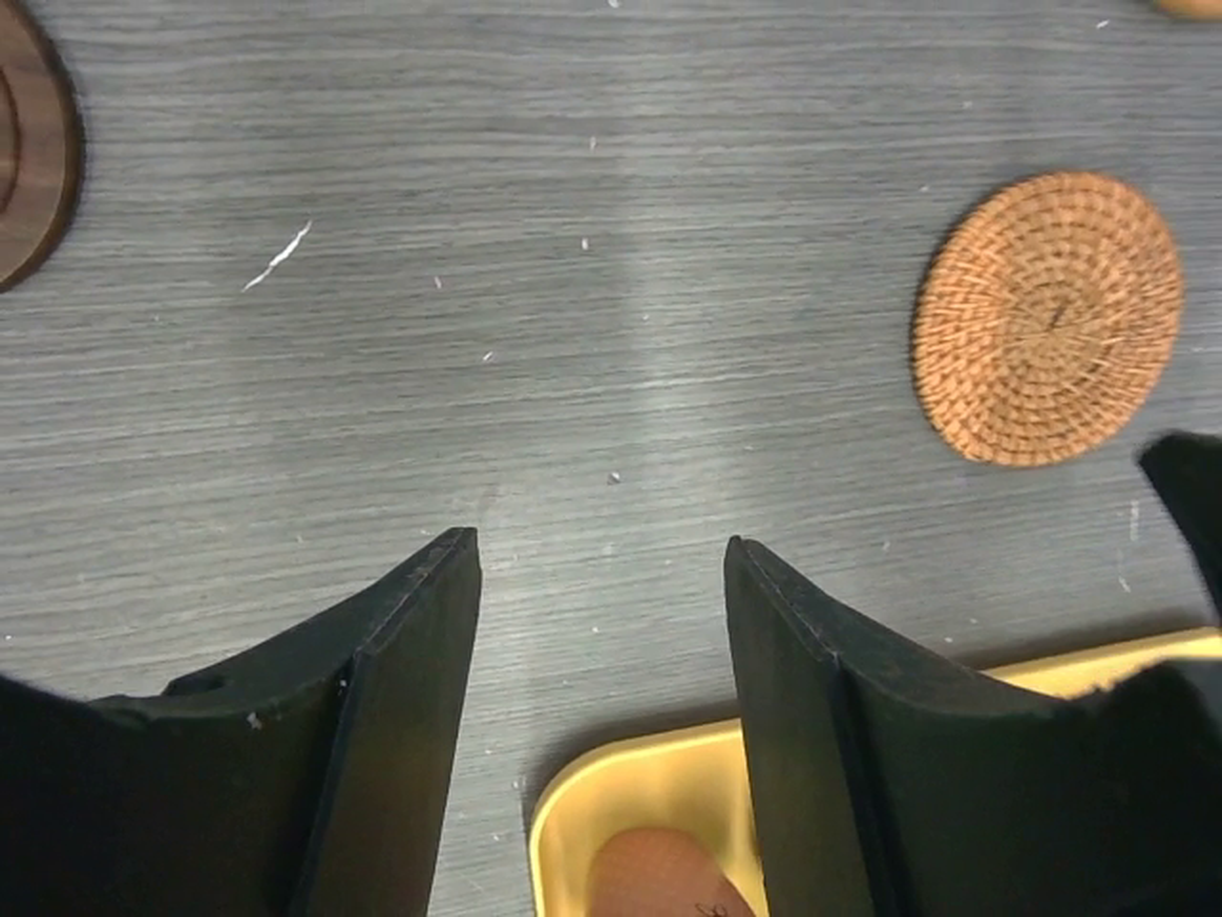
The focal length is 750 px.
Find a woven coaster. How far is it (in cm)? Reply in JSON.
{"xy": [1047, 319], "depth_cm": 24.7}
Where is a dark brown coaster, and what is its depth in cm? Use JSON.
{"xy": [29, 144], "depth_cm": 17.6}
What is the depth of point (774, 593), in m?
0.109
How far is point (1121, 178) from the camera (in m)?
0.245
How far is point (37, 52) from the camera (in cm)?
17.2
